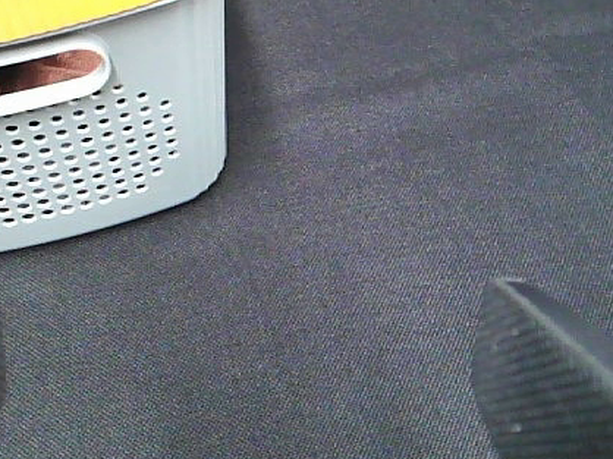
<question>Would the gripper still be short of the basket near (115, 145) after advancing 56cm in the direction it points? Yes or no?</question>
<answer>no</answer>
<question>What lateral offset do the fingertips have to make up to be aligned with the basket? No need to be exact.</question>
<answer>left by 6cm</answer>
